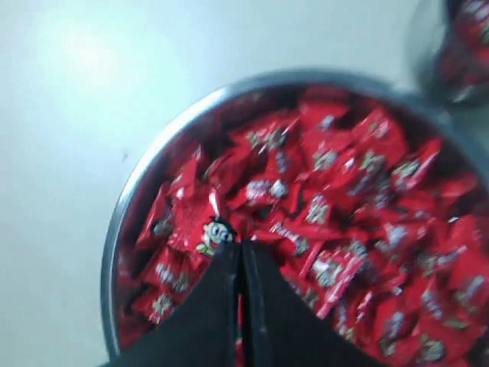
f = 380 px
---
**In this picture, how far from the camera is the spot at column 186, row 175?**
About 23 cm.

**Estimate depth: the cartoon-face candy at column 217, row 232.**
About 22 cm.

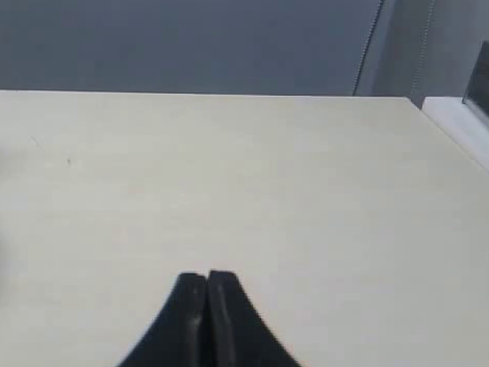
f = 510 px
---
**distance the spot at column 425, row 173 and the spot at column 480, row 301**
About 19 cm.

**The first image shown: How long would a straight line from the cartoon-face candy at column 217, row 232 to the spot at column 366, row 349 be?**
About 11 cm.

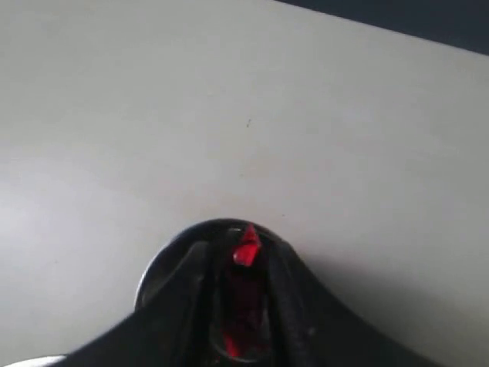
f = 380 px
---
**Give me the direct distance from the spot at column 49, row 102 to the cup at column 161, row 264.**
About 20 cm.

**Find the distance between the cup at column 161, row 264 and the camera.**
About 14 cm.

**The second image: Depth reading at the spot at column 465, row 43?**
About 84 cm.

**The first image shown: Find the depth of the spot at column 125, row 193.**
About 23 cm.

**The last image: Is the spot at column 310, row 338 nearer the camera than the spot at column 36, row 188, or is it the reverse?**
The spot at column 310, row 338.

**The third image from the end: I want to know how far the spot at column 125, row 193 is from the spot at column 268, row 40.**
About 14 cm.

